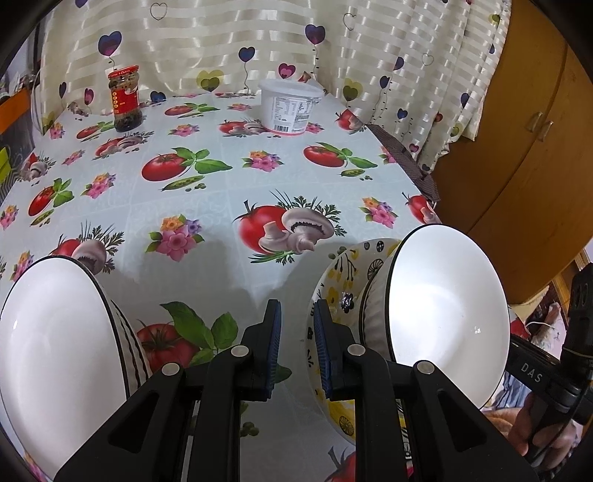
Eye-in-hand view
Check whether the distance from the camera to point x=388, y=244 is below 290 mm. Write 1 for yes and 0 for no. 1
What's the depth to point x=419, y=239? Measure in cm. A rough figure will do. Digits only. 12
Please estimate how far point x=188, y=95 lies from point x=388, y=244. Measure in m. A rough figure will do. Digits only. 0.61
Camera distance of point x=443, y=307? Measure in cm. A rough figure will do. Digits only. 13
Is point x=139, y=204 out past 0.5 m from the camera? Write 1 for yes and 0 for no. 0
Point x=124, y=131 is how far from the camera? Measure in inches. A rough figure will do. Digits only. 13
